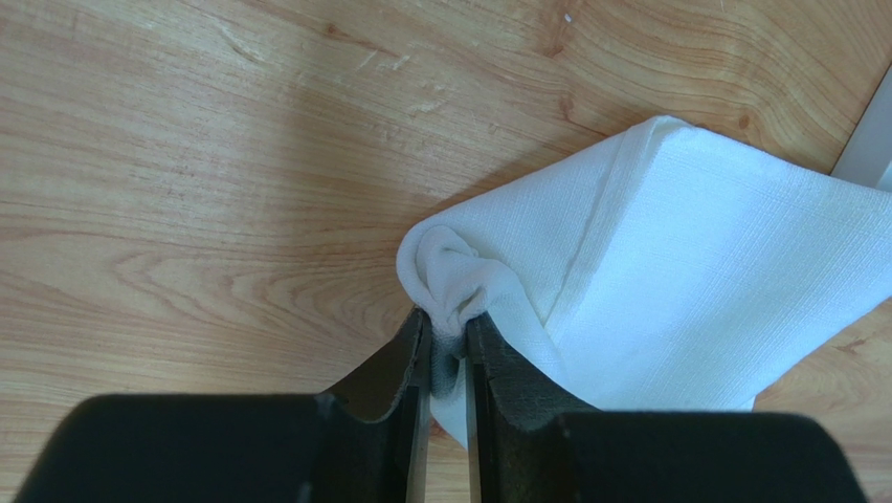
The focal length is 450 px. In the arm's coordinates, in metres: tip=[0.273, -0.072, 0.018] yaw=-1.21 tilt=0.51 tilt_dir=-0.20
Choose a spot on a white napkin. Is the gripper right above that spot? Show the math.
White napkin: pixel (676, 259)
Spot straight below the gripper: (436, 285)
Error right in the image ≈ 0.103 m
Error up in the image ≈ -0.001 m
Image right, in the arm's axes = (cos(yaw), sin(yaw)) = (cos(-1.21), sin(-1.21)) = (0.353, -0.936)
Image up, in the arm's axes = (-sin(yaw), cos(yaw)) = (0.936, 0.353)
Move = error right × image right + error up × image up = 0.103 × (0.353, -0.936) + (-0.001) × (0.936, 0.353) = (0.035, -0.097) m
New position = tip + move = (0.273, -0.072) + (0.035, -0.097) = (0.308, -0.169) m
Distance to move = √(0.035² + (-0.097)²) = 0.103 m
Lined up (within 0.02 m)? 0.103 ≥ 0.02, so no
